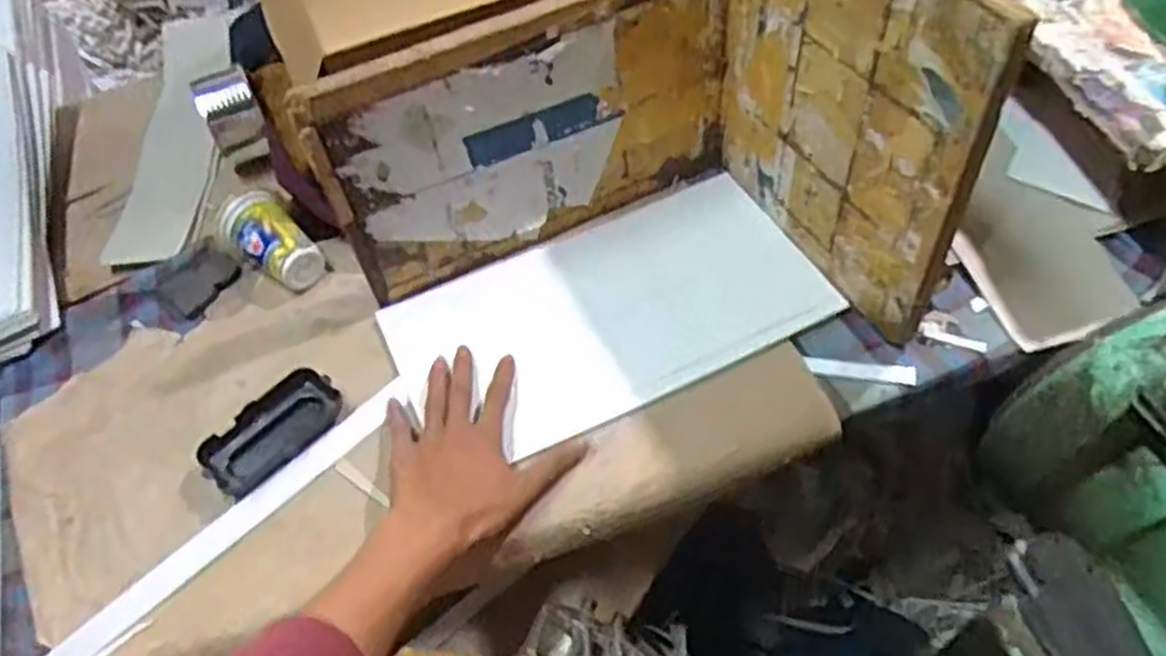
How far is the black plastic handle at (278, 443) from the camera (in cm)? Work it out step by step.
Opposite edges: (207, 476), (330, 379)
True size ≈ 12.1 cm
Size in pixels = sqrt((330 - 207)^2 + (476 - 379)^2) = 157 px
Focal length ≈ 840 px
Depth = focal length * true size / size in pixels = 840 * 12.1 / 157 = 64.7 cm
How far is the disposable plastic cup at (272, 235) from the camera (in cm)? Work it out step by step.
Opposite edges: (226, 200), (322, 278)
True size ≈ 10.9 cm
Size in pixels = sqrt((322 - 226)^2 + (278 - 200)^2) = 124 px
Depth = focal length * true size / size in pixels = 840 * 10.9 / 124 = 73.8 cm
